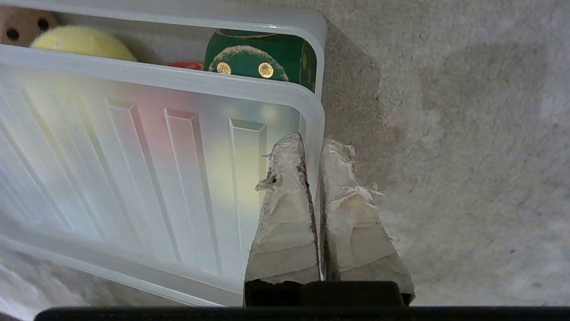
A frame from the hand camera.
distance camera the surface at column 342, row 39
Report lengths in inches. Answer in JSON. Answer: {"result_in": 6.5}
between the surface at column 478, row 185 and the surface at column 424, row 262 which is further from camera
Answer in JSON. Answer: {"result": "surface at column 424, row 262"}
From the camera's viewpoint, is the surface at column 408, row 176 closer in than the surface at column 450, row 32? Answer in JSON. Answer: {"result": false}
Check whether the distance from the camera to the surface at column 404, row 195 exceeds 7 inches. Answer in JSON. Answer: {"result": true}
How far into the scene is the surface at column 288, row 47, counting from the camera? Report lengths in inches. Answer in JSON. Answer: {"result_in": 5.3}
